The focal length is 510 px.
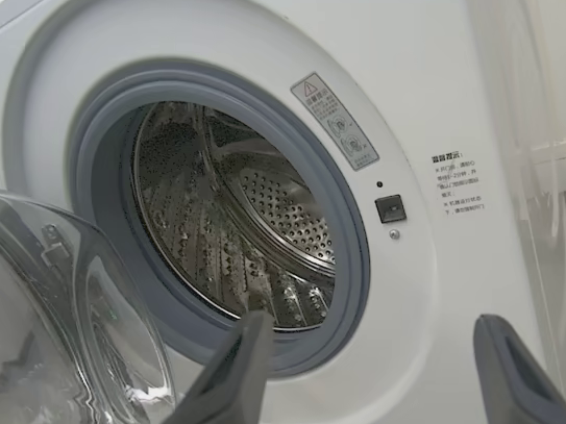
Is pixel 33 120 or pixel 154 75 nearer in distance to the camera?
pixel 154 75

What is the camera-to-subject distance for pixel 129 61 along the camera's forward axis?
44.9 cm

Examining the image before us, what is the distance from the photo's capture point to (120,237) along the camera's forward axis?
1.923ft

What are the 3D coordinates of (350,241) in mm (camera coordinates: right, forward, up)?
(56, 419, -25)

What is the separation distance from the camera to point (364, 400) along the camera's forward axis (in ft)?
1.626

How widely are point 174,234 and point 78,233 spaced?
245mm

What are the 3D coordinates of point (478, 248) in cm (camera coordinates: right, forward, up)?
(14.0, 35.3, -2.7)

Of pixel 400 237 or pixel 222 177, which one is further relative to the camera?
pixel 222 177

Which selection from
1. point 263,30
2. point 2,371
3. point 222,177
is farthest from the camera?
point 222,177

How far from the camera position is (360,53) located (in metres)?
0.339

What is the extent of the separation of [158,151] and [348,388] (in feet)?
1.179

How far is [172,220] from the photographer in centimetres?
68.1

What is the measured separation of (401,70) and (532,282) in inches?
7.06

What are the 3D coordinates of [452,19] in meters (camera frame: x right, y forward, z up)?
(0.101, 0.303, 0.115)

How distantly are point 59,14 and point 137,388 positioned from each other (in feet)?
0.999

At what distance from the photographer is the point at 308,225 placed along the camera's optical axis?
0.815 meters

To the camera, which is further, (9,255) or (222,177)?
(222,177)

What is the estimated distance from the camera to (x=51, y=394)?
1.115 ft

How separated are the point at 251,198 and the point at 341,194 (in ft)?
1.449

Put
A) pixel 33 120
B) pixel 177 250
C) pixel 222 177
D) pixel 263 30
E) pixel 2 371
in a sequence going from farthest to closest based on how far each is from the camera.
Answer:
pixel 222 177
pixel 177 250
pixel 33 120
pixel 263 30
pixel 2 371

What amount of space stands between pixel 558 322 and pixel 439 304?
14.1 centimetres

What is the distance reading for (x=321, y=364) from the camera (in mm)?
508

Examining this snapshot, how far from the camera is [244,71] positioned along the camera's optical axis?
15.87 inches
